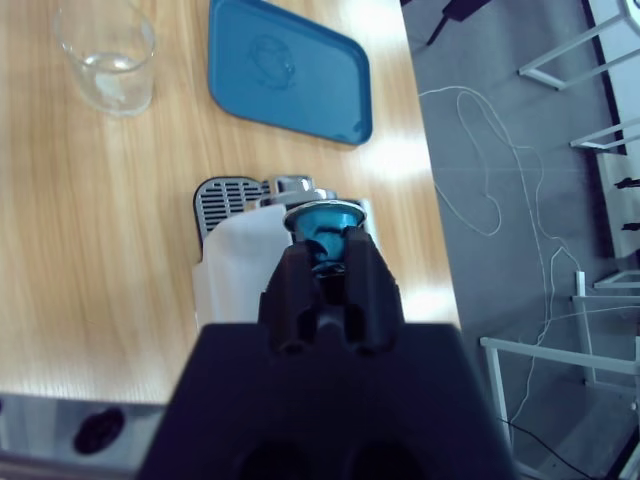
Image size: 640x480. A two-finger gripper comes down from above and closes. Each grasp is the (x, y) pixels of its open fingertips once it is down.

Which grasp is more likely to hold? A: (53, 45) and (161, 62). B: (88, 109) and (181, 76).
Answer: A

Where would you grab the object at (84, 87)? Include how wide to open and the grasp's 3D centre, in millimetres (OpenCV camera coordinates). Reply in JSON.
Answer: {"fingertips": [[64, 77], [168, 61]], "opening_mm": 89, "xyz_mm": [-188, -168, 263]}

